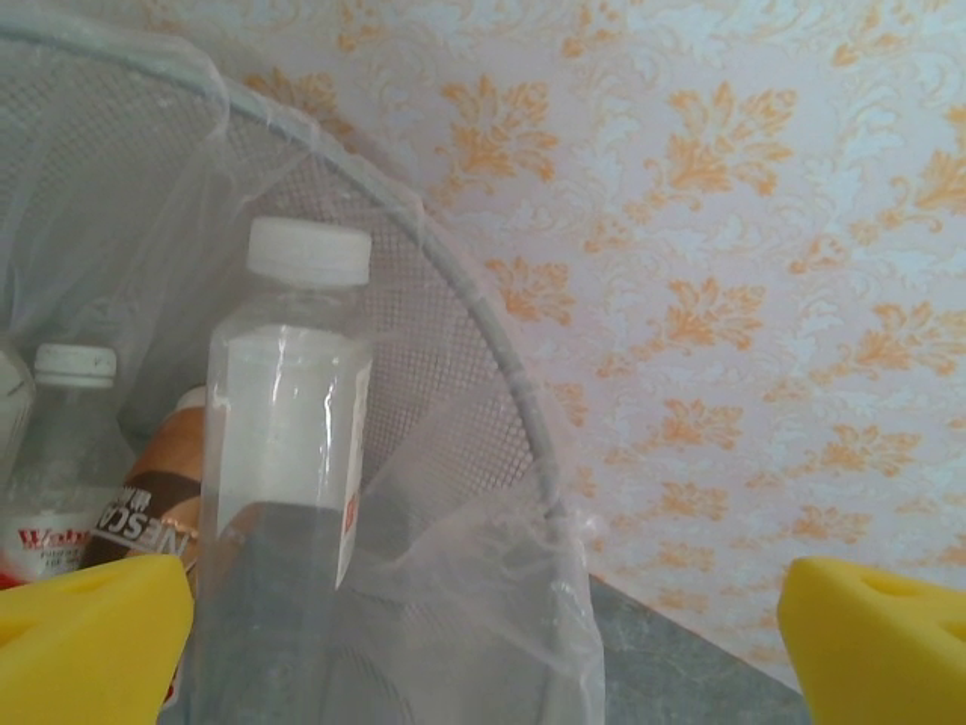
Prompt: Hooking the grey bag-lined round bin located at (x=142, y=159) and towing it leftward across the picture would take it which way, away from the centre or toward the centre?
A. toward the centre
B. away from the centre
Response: B

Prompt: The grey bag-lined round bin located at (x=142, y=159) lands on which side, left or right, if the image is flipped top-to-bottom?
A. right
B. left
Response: B

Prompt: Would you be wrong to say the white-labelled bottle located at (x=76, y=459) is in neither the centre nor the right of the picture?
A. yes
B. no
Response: B

